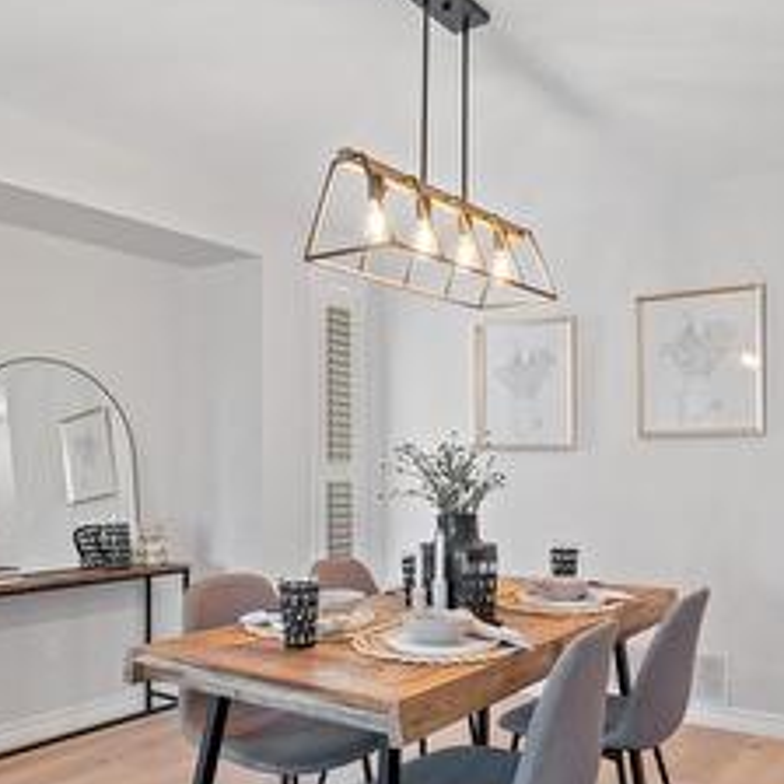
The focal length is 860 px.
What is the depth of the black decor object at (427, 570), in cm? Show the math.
Endpoints: (428, 541), (428, 606)
Actual size ~ 18.8 cm
Size in pixels = 606 - 541 = 65 px
Depth = focal length * actual size / size in pixels = 860 * 18.8 / 65 = 248.7 cm
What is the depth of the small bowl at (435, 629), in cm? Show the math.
Endpoints: (402, 626), (469, 629)
Actual size ~ 15.6 cm
Size in pixels = sqrt((469 - 402)**2 + (629 - 626)**2) = 67 px
Depth = focal length * actual size / size in pixels = 860 * 15.6 / 67 = 200.2 cm
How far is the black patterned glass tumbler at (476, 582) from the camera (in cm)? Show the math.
Endpoints: (481, 540), (479, 620)
Actual size ~ 22.5 cm
Size in pixels = sqrt((481 - 479)**2 + (620 - 540)**2) = 80 px
Depth = focal length * actual size / size in pixels = 860 * 22.5 / 80 = 241.9 cm
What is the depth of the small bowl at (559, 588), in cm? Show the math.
Endpoints: (526, 589), (591, 589)
Actual size ~ 20.2 cm
Size in pixels = 591 - 526 = 65 px
Depth = focal length * actual size / size in pixels = 860 * 20.2 / 65 = 267.3 cm
